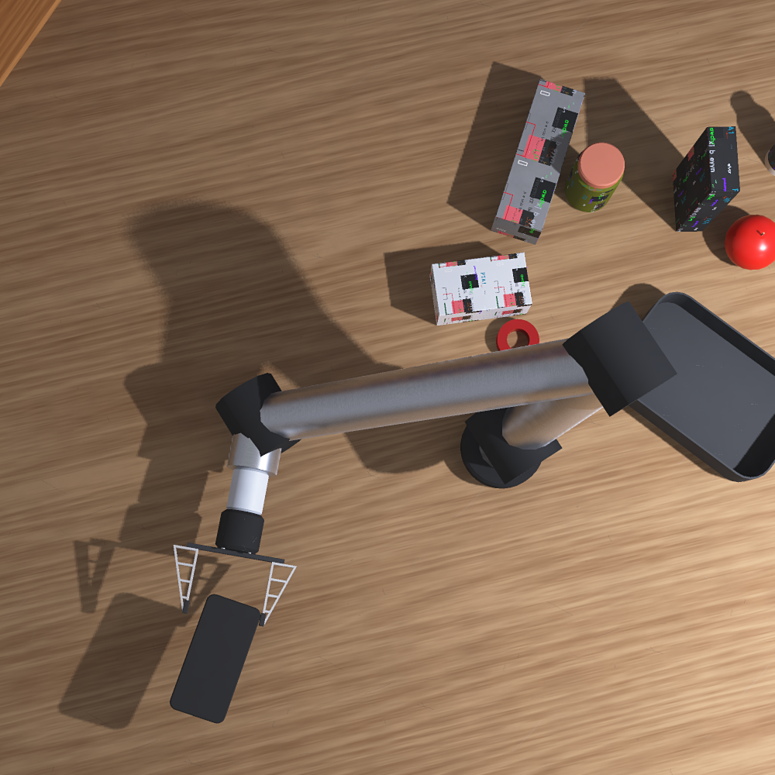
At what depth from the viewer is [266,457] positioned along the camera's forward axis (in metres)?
1.55

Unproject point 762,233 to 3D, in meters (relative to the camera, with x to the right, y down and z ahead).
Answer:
(0.516, -0.211, 1.630)

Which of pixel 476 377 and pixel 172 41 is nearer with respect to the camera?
pixel 476 377

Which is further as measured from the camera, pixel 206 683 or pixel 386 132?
pixel 386 132

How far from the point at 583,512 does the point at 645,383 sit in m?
0.44

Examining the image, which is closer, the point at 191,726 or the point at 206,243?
the point at 191,726

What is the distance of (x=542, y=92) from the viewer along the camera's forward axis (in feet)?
5.48

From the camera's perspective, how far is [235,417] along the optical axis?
5.098 feet

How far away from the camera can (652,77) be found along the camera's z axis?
5.742 feet

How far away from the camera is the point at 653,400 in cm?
167.2

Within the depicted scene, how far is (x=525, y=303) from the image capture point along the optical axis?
1627mm

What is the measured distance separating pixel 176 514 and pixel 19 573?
0.23m

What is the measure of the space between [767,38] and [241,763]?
1.29 meters

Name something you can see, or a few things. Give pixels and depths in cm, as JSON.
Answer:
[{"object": "jar", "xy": [594, 177], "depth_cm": 160.4}, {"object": "box", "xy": [538, 162], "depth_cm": 165.4}]

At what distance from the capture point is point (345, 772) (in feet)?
5.23

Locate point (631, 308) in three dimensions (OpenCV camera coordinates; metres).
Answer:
(0.263, -0.086, 1.282)

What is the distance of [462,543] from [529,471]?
13.7 cm

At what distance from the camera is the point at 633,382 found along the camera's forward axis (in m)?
1.25
